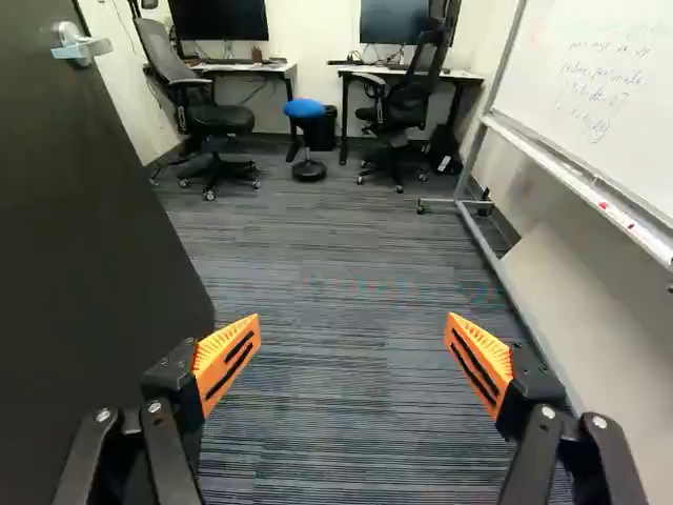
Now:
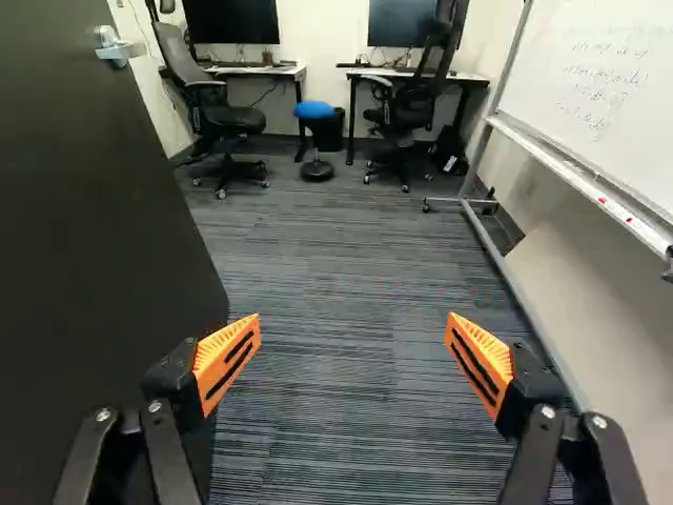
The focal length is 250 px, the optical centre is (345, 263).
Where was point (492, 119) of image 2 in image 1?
[487, 118]
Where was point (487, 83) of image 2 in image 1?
[481, 81]
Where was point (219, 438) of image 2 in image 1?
[203, 458]
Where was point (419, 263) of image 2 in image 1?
[413, 266]
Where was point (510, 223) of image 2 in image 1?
[506, 225]
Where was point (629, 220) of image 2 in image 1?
[630, 226]
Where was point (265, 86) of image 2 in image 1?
[254, 84]
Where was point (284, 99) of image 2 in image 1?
[274, 97]
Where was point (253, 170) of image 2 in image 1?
[244, 171]
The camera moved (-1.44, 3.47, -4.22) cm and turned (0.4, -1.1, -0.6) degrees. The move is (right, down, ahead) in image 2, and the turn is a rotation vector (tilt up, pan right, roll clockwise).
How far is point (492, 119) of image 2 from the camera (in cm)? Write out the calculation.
In image 1: (487, 118)
Lens distortion: small
Without the rotation = (487, 118) rotated by (-0.4, 1.1, 0.6) degrees = (494, 120)
Disparity in x = 494 − 492 = 2 px, too small to triangulate
Depth by eye ≈ 145.2 cm
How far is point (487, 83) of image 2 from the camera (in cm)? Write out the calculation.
In image 1: (481, 81)
Lens distortion: small
Without the rotation = (481, 81) rotated by (-0.4, 1.1, 0.6) degrees = (488, 83)
Disparity in x = 488 − 487 = 1 px, too small to triangulate
Depth by eye ≈ 212.5 cm
